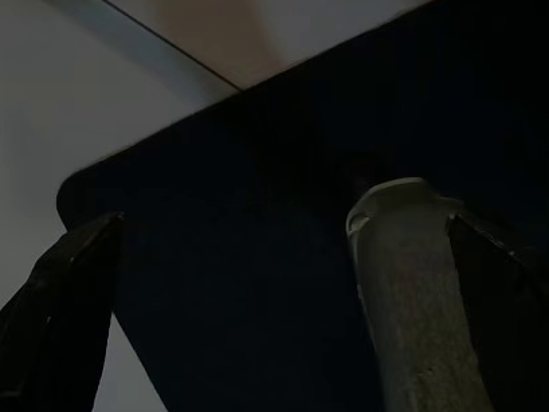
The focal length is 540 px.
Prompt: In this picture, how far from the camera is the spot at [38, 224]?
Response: Looks like 0.570 meters.

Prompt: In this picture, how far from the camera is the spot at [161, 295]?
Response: Looks like 0.596 meters.

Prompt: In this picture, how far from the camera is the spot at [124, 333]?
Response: Looks like 0.603 meters.

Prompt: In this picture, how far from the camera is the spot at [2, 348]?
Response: Looks like 0.070 meters.

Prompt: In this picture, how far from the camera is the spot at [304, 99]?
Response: Looks like 0.548 meters.

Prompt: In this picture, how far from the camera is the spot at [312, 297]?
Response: Looks like 0.592 meters.

